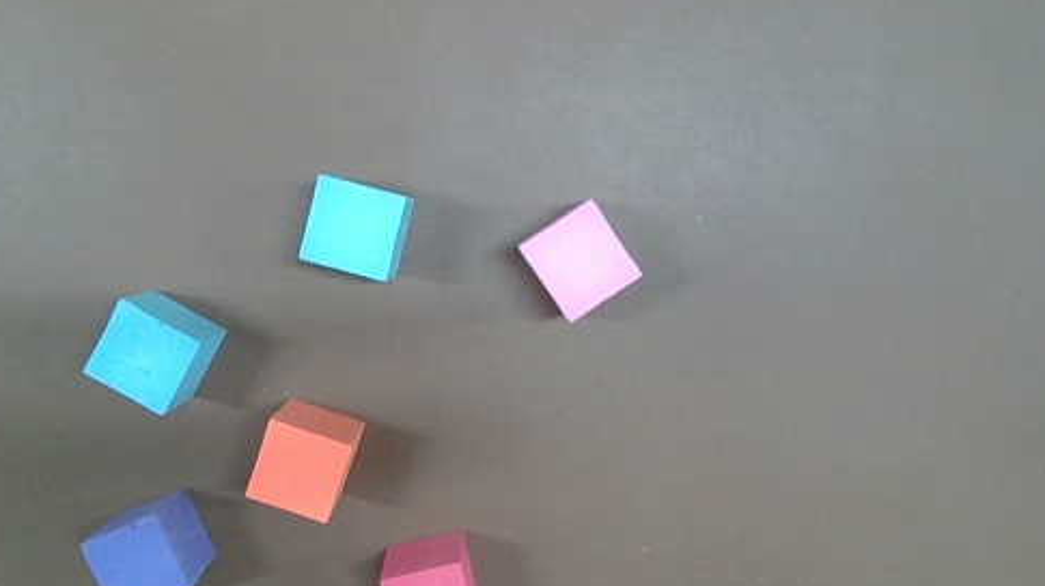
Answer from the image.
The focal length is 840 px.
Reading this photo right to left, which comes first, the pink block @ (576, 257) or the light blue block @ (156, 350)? The pink block.
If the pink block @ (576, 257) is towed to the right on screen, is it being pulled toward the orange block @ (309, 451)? No.
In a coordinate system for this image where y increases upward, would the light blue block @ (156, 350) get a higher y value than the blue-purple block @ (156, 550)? Yes.
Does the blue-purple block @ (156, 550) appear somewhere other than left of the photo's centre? No.
